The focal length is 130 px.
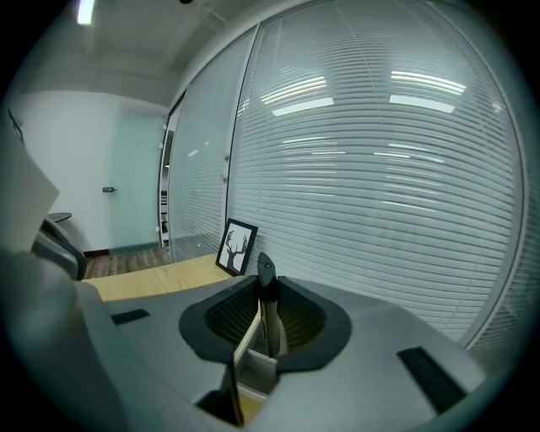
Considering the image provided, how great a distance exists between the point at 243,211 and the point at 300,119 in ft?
1.329

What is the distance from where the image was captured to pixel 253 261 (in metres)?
0.500

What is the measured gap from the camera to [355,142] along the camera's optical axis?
0.279 m

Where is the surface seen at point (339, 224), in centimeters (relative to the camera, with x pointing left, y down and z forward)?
(-18.6, 2.7, 32.0)

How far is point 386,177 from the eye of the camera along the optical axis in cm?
24.5

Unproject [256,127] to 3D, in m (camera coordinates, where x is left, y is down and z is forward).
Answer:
(0.061, -0.356, 0.464)

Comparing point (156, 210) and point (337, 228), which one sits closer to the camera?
point (337, 228)

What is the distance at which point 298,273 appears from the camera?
39.3cm

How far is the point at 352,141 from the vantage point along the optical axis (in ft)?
0.930

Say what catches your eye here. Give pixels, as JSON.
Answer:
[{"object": "remote control", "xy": [267, 299]}]

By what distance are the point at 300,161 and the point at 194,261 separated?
1.842 ft

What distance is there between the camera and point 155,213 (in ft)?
5.330

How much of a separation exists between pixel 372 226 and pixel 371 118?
0.294m

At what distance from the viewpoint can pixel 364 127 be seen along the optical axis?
260 millimetres

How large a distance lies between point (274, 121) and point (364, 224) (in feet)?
1.484

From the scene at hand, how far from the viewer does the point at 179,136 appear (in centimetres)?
96.9

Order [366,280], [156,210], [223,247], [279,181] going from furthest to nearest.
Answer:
[156,210] > [223,247] > [279,181] > [366,280]

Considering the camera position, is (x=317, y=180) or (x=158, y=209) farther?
(x=158, y=209)
